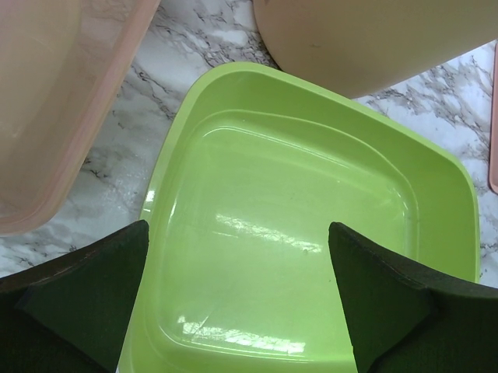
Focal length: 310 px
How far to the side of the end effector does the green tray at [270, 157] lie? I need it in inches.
Right by 1 inch.
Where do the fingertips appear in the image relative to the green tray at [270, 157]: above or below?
In the image, the fingertips are below the green tray at [270, 157].
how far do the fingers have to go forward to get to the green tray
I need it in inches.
6 inches.
